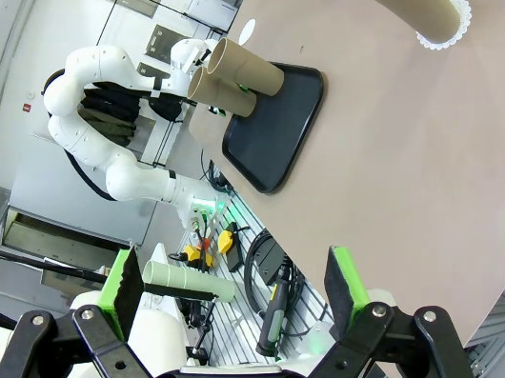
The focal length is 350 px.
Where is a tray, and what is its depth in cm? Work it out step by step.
Position in the image: (262, 142)
Opposite edges: (245, 176), (298, 65)
Size in the image = sqrt((298 - 245)^2 + (176 - 65)^2) = 123 px
Actual size: about 26.8 cm
Depth = focal length * actual size / size in the image = 350 * 26.8 / 123 = 76.3 cm
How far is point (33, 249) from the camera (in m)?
4.81
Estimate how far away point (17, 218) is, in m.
4.70
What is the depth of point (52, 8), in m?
3.71
